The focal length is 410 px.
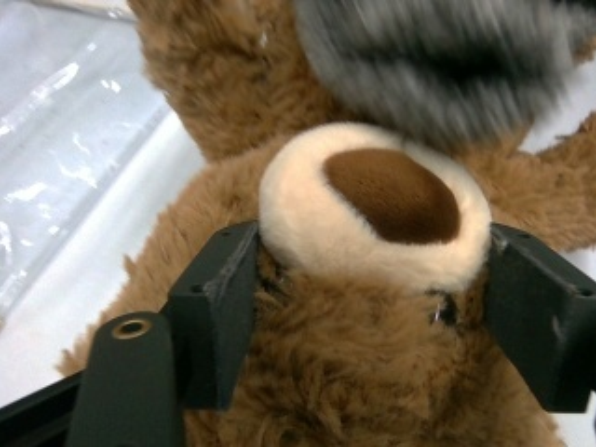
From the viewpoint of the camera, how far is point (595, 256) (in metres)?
0.197

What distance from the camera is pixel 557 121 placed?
0.245 metres

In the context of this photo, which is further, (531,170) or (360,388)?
(531,170)

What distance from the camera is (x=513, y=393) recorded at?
0.088m

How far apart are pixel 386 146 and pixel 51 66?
0.305m

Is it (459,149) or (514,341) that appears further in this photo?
(459,149)

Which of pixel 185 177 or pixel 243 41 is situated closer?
pixel 243 41

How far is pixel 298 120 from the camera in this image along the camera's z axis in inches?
5.81

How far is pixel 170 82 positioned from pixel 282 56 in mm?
45

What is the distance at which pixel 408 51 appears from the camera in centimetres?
10.5

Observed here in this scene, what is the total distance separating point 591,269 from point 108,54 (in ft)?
1.135

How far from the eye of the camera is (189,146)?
0.258m

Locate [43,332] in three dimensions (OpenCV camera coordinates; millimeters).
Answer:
(-122, 53, 205)

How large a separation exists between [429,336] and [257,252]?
43 mm

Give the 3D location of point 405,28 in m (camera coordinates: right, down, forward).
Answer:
(0.028, -0.050, 0.102)

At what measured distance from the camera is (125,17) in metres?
0.333

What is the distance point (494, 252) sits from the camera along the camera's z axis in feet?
0.295

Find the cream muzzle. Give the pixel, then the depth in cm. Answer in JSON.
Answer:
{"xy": [373, 205], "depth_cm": 9.3}
